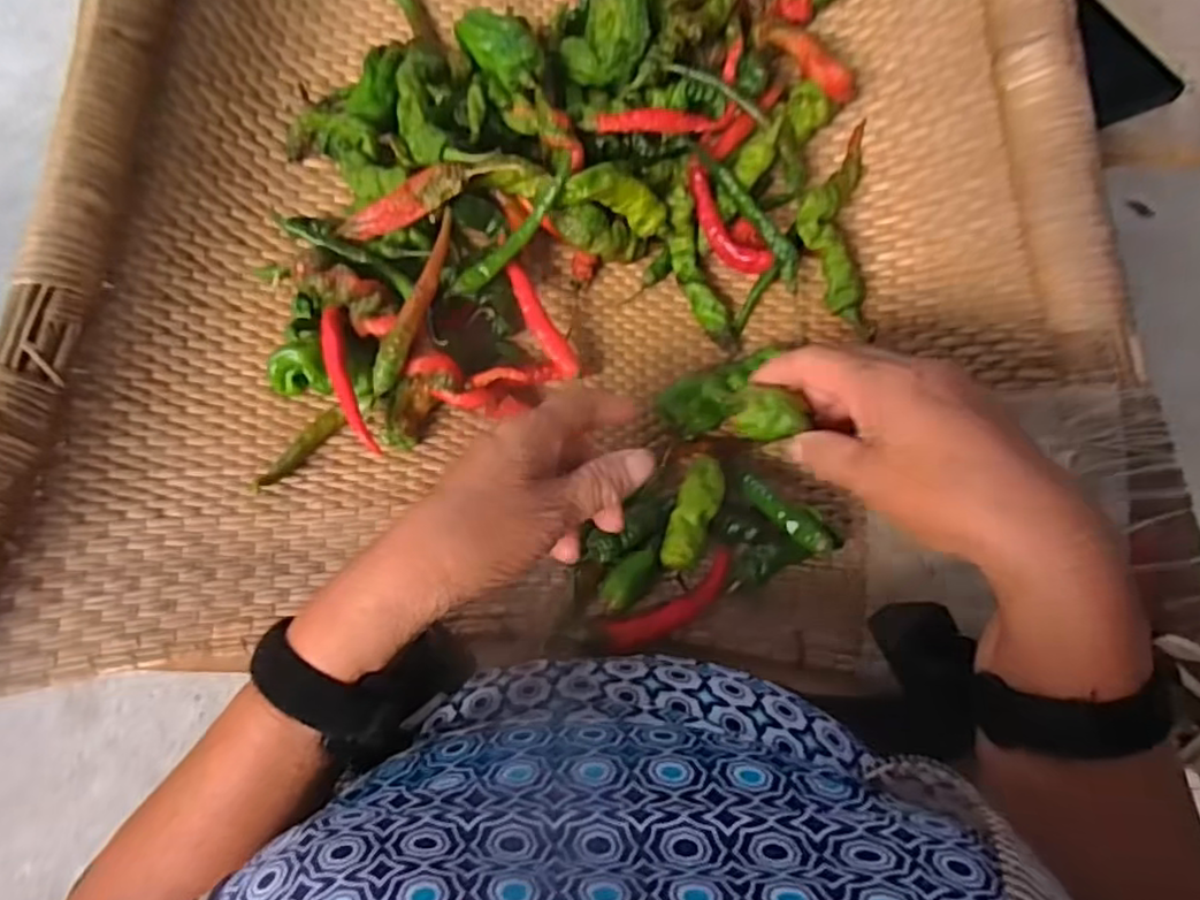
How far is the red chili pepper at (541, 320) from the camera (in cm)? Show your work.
Edge pixels: (509, 265), (572, 380)
Physical span ≈ 8.0 cm
Span in pixels = √((572 − 509)² + (380 − 265)²) = 131 px
Focal length ≈ 770 px
Depth = focal length × physical span / span in pixels = 770 × 8.0 / 131 = 47.0 cm
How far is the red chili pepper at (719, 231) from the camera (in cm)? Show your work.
Edge pixels: (690, 165), (770, 268)
Physical span ≈ 8.3 cm
Span in pixels = √((770 − 690)² + (268 − 165)²) = 130 px
Depth = focal length × physical span / span in pixels = 770 × 8.3 / 130 = 49.2 cm
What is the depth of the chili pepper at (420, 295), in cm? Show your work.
Edge pixels: (451, 226), (373, 398)
Physical span ≈ 10.9 cm
Span in pixels = √((451 − 373)² + (398 − 226)²) = 189 px
Depth = focal length × physical span / span in pixels = 770 × 10.9 / 189 = 44.4 cm
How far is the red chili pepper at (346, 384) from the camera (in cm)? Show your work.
Edge pixels: (328, 307), (370, 453)
Physical span ≈ 8.7 cm
Span in pixels = √((370 − 328)² + (453 − 307)²) = 152 px
Depth = focal length × physical span / span in pixels = 770 × 8.7 / 152 = 44.1 cm
